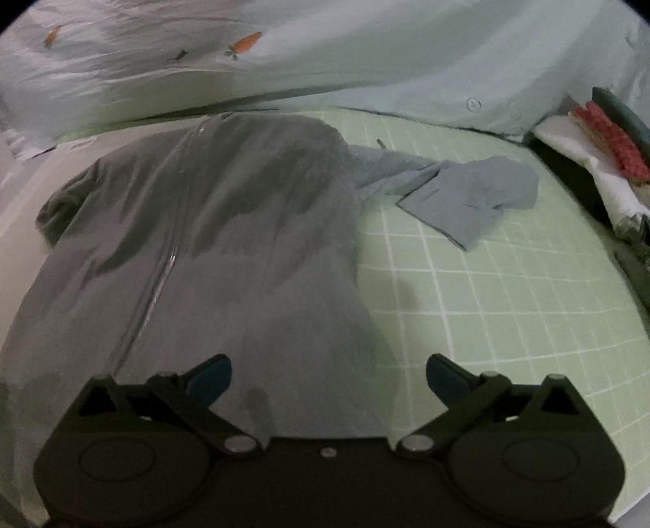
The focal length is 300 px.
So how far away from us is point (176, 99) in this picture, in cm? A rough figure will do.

Point (176, 99) has a depth from the camera of 46cm.

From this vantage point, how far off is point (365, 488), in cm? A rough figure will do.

The camera is separated from point (365, 488) by 4cm.

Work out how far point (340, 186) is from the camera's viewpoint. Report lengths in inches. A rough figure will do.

From the viewpoint of this photo, point (340, 186) is 13in away.

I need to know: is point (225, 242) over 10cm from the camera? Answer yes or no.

Yes

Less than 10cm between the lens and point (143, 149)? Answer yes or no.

No

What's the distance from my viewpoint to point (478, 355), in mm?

Looking through the camera, point (478, 355) is about 216mm away.

